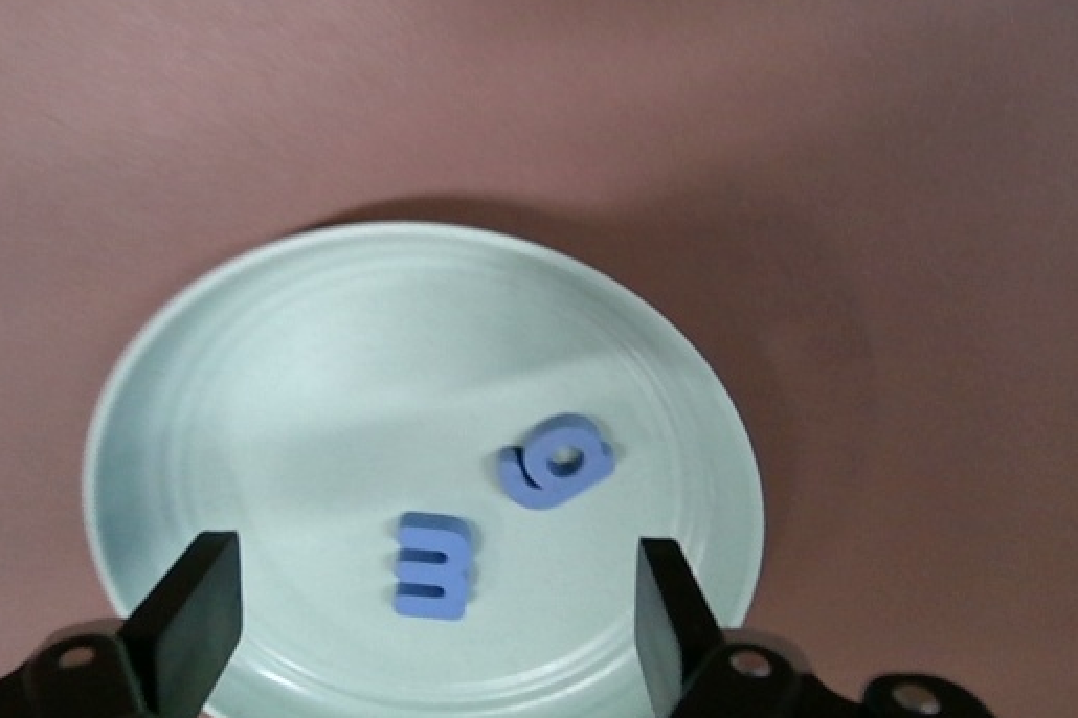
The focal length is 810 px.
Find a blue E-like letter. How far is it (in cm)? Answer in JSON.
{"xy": [434, 568], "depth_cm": 26.1}
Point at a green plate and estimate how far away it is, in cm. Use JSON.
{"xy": [275, 379], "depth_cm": 24.9}
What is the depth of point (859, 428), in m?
0.250
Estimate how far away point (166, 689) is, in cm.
12.1
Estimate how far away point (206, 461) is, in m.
0.258
